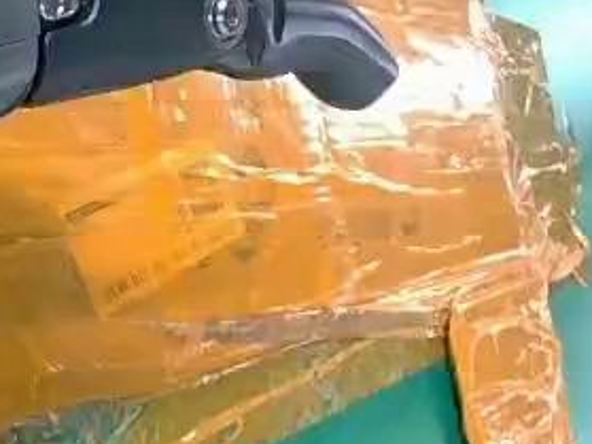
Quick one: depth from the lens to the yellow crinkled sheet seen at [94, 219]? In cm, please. approximately 24.1 cm
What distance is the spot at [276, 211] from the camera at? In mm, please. approximately 310 mm
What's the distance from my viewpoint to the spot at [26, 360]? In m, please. approximately 0.215 m
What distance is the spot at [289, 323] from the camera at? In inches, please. approximately 12.0 in
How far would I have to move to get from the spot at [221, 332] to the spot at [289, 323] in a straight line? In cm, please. approximately 3.5 cm
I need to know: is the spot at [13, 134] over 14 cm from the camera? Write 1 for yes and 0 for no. 1
